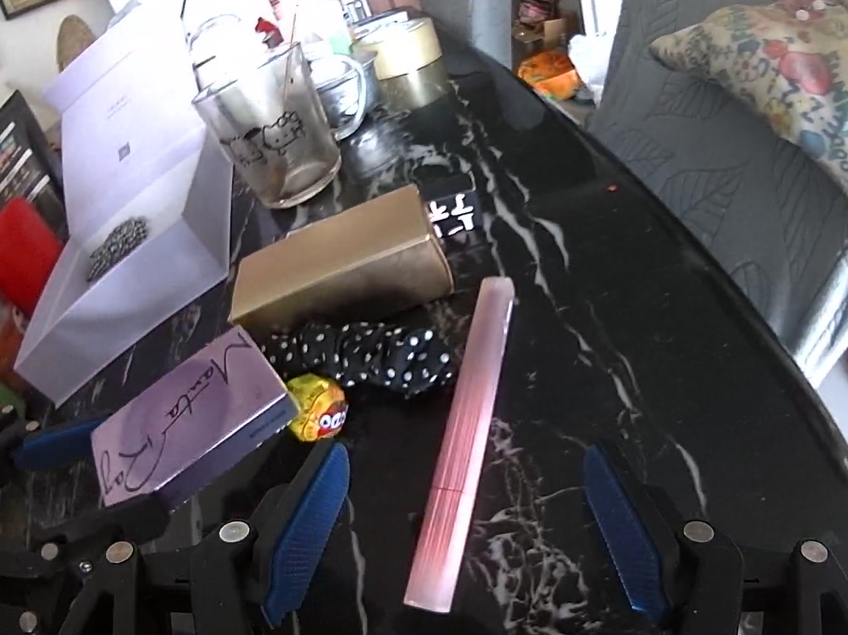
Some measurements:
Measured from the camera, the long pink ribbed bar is 12 cm away.
